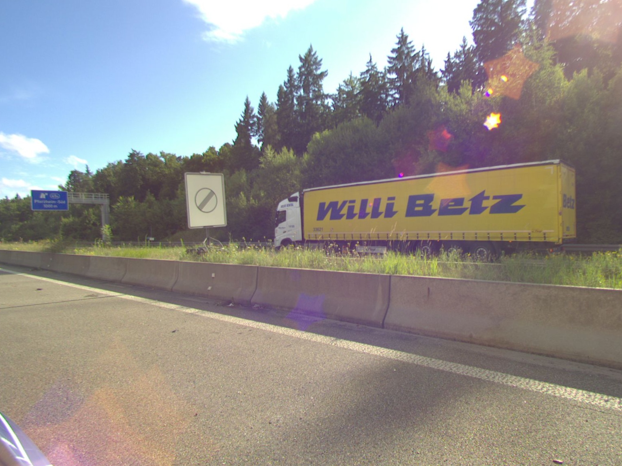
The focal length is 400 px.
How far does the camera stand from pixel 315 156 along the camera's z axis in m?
37.2

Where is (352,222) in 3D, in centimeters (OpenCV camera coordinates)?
(221, -56, 2133)

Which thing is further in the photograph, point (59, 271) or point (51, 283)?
point (59, 271)

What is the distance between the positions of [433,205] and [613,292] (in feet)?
45.5

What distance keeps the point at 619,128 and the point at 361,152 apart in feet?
57.5

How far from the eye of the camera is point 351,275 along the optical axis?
717 centimetres

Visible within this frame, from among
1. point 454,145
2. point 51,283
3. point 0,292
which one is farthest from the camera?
point 454,145

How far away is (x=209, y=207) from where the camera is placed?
492 inches

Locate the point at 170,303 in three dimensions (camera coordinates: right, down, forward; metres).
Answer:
(-3.21, 1.56, 9.45)

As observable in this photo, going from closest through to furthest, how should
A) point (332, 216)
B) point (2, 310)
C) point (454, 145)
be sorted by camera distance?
1. point (2, 310)
2. point (332, 216)
3. point (454, 145)

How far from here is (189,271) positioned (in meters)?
11.3

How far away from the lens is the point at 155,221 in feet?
203

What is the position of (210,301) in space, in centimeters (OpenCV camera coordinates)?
(-240, 160, 985)

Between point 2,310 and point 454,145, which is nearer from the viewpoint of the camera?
point 2,310

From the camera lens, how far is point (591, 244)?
1535 centimetres

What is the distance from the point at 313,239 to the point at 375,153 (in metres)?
12.2

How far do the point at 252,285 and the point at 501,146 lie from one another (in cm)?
2198

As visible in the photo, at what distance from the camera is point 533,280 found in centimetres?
569

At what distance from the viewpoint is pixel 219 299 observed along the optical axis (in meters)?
9.69

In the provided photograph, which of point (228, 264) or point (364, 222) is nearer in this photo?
point (228, 264)

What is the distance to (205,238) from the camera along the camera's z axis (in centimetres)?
5226

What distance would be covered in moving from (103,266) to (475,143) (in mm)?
21970

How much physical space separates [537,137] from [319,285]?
846 inches
